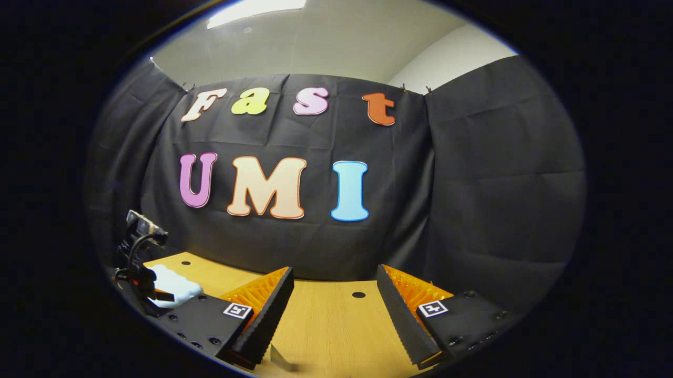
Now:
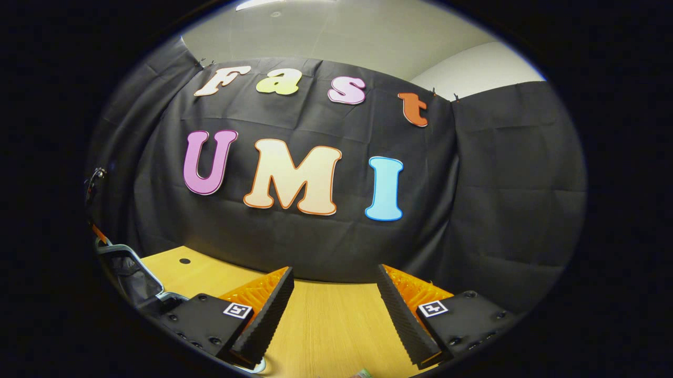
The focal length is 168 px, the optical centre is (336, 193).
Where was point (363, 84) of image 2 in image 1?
[326, 92]
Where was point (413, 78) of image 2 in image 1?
[393, 77]
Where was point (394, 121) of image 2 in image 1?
[358, 124]
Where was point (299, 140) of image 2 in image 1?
[269, 154]
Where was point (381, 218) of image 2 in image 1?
[348, 219]
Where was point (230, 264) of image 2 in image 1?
[222, 265]
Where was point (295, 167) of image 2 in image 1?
[266, 178]
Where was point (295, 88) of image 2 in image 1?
[264, 106]
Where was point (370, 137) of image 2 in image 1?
[334, 143]
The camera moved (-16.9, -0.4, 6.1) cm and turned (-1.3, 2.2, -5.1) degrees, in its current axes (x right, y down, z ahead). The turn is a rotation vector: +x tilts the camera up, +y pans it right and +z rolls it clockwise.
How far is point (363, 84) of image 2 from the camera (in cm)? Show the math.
Same point in image 1: (326, 92)
Lens distortion: too large to triangulate
Depth by eye ≈ 72.0 cm
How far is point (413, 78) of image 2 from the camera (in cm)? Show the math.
Same point in image 1: (393, 77)
Lens distortion: too large to triangulate
Depth by eye ≈ 167.1 cm
